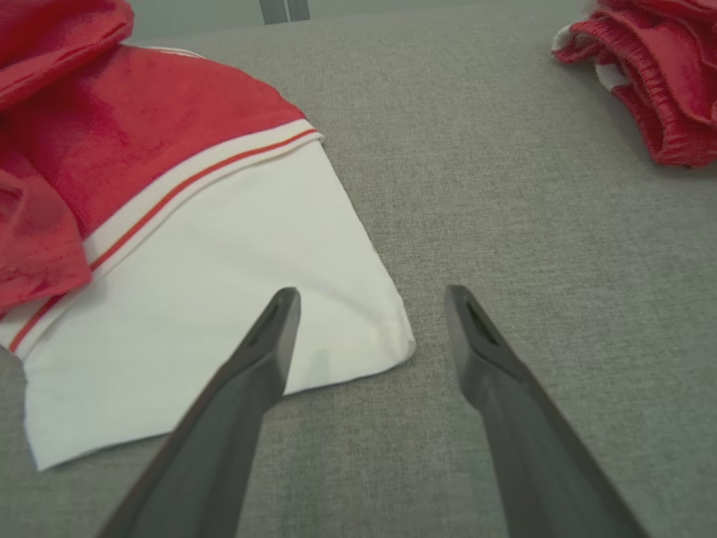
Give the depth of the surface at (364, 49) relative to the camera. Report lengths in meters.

0.264 meters.

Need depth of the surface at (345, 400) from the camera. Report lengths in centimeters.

12.6 centimeters.

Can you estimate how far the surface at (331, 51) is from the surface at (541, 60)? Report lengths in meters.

0.145 meters.

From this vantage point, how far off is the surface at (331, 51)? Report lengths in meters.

0.266 meters.

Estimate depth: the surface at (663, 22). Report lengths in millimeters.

167 millimeters.

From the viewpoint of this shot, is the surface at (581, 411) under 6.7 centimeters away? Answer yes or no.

No.

